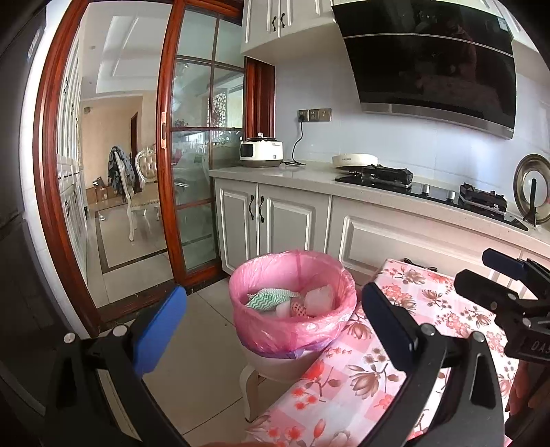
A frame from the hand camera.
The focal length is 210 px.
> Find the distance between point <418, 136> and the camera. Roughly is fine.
88cm
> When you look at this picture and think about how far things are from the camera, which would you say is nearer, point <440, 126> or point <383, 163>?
Point <440, 126>
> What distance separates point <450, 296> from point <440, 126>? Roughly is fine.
90cm
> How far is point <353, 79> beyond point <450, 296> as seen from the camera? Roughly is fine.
61cm
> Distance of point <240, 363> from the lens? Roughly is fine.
85cm
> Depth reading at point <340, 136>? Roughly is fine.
120cm
